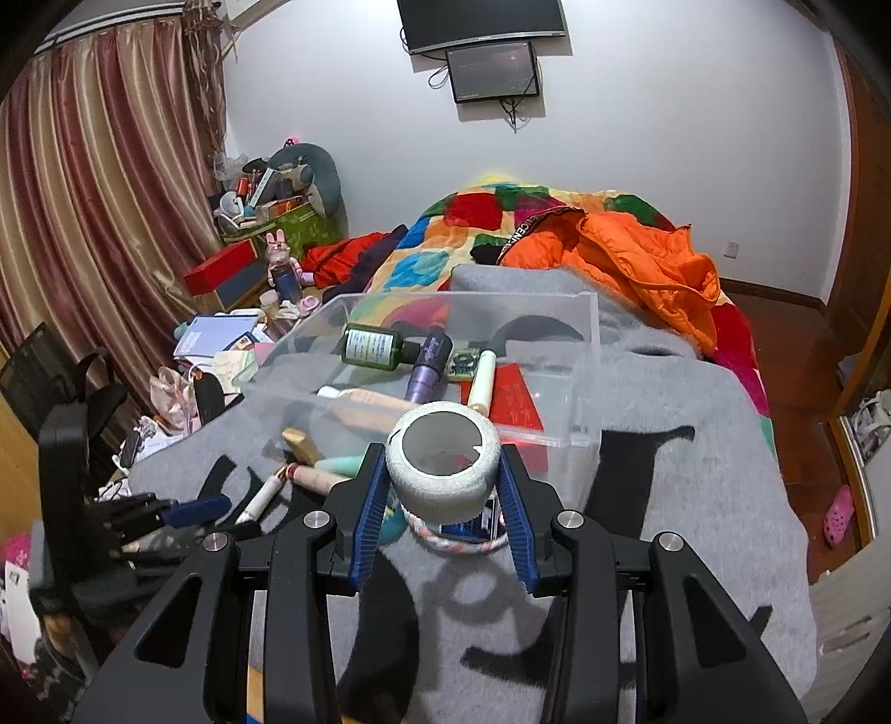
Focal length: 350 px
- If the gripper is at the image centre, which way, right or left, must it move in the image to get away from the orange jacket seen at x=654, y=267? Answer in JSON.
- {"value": "left"}
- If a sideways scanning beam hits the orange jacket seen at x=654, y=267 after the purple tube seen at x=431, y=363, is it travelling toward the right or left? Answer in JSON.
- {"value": "right"}
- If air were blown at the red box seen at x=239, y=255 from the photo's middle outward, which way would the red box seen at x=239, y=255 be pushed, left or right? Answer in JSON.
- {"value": "left"}
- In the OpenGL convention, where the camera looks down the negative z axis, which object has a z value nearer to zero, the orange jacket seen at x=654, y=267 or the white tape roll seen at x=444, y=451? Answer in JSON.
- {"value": "the white tape roll"}
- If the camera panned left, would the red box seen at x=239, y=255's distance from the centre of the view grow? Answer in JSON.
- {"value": "no"}
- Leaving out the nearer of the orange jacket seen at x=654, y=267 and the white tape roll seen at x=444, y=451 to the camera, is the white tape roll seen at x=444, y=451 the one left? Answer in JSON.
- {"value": "no"}
